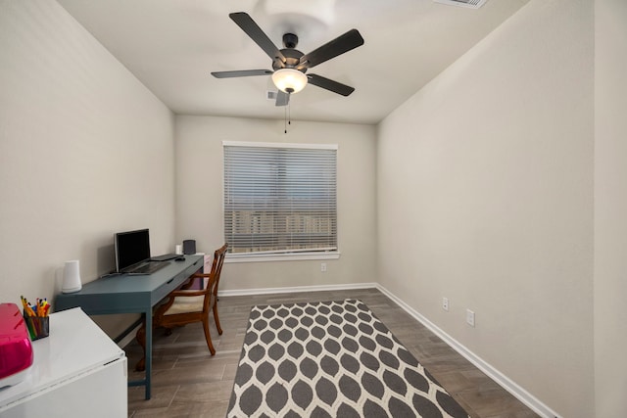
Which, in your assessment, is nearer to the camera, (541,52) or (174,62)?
(541,52)

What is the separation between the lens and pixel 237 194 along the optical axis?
11.9ft

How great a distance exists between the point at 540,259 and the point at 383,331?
1559 millimetres

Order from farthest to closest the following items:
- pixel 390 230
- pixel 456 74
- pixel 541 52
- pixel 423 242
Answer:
pixel 390 230
pixel 423 242
pixel 456 74
pixel 541 52

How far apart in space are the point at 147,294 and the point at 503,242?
2588 mm

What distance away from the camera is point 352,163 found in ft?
12.8

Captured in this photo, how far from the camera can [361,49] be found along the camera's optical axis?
2047 mm

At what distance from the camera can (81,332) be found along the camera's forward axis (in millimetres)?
1238

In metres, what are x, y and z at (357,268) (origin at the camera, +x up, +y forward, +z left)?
(-0.97, 3.90, -0.70)

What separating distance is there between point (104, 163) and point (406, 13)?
104 inches

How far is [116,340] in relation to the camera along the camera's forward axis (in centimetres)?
215

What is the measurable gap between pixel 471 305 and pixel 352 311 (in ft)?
4.42

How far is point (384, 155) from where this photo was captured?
367 cm

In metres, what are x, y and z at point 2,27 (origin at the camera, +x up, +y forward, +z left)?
(0.96, 1.28, 1.65)

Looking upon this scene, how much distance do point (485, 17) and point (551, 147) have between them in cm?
104

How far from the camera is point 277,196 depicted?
3707 mm

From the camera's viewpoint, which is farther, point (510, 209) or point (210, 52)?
point (210, 52)

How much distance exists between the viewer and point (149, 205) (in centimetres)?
277

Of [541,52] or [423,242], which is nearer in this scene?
[541,52]

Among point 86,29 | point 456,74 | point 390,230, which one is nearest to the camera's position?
point 86,29

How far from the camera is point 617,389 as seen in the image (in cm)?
118

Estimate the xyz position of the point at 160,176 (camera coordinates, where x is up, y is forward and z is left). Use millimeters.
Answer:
(403, 3006, 1912)

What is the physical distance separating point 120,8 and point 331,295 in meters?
3.63
